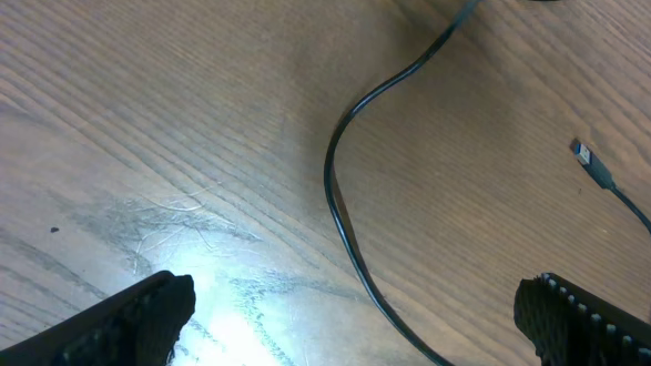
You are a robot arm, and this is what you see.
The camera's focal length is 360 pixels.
In gripper-forward terms, how far away is the small plug at (592, 164) from the tips? Answer in a sentence.
Answer:
For the fingertips to be even with the small plug at (592, 164), the arm must advance 180 mm.
left or right of the jaws: the small plug at (592, 164)
Answer in a sentence.
Answer:
From the hand's current position, the small plug at (592, 164) is to the right.
